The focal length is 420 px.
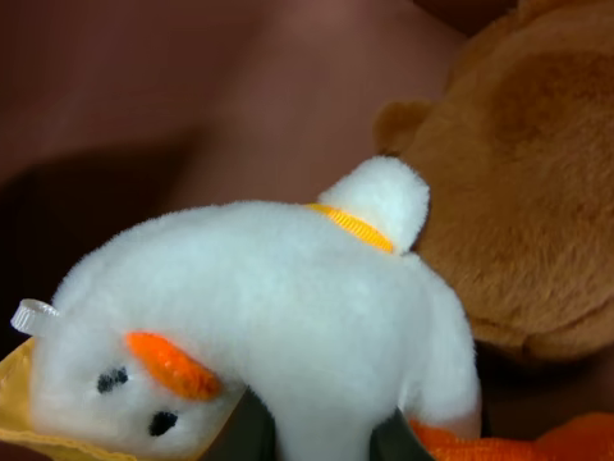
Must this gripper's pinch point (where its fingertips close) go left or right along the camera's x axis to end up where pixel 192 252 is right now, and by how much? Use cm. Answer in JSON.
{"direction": "left", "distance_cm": 2.6}

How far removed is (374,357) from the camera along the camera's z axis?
0.225 ft

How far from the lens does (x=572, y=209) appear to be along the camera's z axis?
8.4cm

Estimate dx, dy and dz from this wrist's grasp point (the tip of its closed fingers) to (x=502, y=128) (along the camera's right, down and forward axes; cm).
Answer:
(4.2, -5.9, 0.1)

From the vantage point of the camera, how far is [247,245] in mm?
79

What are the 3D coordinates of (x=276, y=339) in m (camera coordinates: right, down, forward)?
(-0.005, 0.018, 0.069)

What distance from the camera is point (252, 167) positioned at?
0.157m

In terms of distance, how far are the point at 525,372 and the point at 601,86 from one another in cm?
7.3

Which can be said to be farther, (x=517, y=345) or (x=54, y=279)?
(x=54, y=279)

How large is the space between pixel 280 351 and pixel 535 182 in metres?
0.065

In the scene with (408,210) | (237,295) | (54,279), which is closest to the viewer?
(237,295)

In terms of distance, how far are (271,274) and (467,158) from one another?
5.8 cm

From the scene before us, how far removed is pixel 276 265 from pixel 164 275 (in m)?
0.022

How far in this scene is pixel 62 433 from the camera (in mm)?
86

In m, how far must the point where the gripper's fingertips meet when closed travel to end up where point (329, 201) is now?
0.041

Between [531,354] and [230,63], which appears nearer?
[531,354]

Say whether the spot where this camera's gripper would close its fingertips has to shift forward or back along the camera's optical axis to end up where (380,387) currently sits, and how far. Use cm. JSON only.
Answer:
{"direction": "back", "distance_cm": 2.8}

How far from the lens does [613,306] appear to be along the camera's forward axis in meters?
0.083

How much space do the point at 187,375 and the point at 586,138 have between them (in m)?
0.095

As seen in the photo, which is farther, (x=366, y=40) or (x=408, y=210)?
(x=366, y=40)

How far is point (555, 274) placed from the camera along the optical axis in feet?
0.274

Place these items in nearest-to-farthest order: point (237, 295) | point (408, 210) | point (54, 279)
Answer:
point (237, 295) → point (408, 210) → point (54, 279)

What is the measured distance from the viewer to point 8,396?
8.8 cm

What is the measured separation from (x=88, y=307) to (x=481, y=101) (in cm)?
10.2

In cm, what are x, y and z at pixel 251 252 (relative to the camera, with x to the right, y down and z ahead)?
(-1.0, 0.4, 7.8)

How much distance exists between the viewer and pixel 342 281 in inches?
2.92

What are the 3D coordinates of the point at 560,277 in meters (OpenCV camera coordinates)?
(0.053, 0.010, 0.083)
